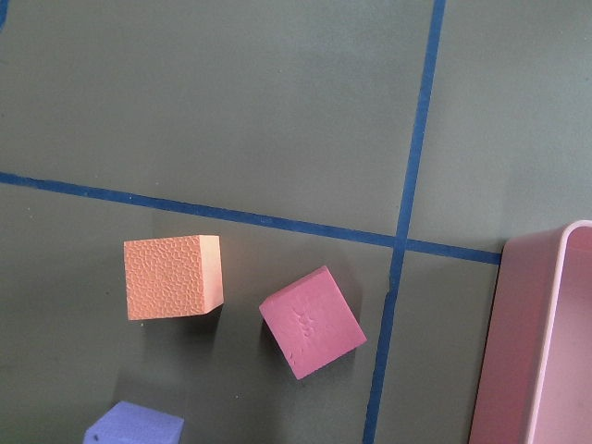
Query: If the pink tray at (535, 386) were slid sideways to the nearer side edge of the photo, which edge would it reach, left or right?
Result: Right
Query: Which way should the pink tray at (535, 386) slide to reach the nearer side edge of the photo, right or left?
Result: Right
